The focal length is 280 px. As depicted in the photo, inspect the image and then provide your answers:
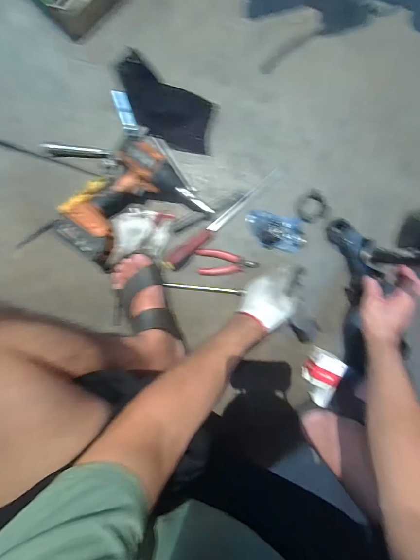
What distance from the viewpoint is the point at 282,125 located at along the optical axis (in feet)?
1.828

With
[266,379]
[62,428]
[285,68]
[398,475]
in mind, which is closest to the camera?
[62,428]

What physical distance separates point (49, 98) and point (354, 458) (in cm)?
90.1

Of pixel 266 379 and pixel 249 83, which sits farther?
pixel 266 379

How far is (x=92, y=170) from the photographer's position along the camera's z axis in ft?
1.873

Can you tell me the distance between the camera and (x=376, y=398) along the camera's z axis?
0.403 m

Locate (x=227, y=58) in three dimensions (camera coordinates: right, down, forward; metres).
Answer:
(0.035, -0.438, 0.550)

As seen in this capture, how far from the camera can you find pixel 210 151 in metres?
0.579

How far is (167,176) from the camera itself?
53.8cm

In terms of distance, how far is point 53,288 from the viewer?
0.586 m

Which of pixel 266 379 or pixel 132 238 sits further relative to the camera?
pixel 266 379

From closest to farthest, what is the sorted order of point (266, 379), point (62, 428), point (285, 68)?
point (62, 428) < point (285, 68) < point (266, 379)

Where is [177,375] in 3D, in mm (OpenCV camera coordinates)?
(-40, 118, 344)

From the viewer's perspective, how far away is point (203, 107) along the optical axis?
565 millimetres

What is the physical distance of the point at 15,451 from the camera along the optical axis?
0.718ft

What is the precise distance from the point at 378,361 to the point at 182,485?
33.4 cm

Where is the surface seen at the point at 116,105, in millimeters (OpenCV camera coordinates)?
(-186, -348, 555)

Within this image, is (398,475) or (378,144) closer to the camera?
(398,475)

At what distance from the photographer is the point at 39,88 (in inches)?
22.19

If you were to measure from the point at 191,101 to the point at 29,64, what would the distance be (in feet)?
1.077

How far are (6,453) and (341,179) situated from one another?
0.653m

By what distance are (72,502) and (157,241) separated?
17.81 inches

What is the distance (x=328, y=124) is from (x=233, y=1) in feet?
0.990
